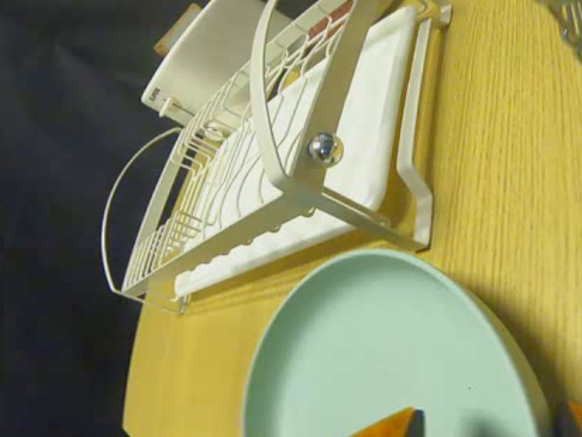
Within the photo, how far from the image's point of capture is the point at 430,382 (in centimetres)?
17.8

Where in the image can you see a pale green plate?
(379, 384)

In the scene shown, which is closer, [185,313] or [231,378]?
[231,378]

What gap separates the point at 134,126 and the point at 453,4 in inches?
36.55

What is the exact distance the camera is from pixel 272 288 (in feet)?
1.211

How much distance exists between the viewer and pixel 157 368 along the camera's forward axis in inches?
24.56

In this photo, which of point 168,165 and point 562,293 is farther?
point 168,165

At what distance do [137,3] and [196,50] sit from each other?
0.469 metres

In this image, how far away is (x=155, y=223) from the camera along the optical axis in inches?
22.43

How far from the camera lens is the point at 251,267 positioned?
15.33 inches

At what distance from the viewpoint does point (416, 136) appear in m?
0.269

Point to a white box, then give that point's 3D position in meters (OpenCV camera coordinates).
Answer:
(203, 52), at (-0.129, -0.230, 0.548)

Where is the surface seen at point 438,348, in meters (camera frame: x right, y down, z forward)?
(0.059, 0.063, 0.180)

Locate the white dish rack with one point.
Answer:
(281, 130)

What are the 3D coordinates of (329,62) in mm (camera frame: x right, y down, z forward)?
(14, -91, 228)

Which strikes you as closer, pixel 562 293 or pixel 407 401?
pixel 562 293

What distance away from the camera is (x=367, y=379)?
0.216m

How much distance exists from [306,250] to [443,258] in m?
0.142

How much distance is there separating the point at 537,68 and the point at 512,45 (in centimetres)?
4.1

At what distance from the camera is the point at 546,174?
0.597 feet
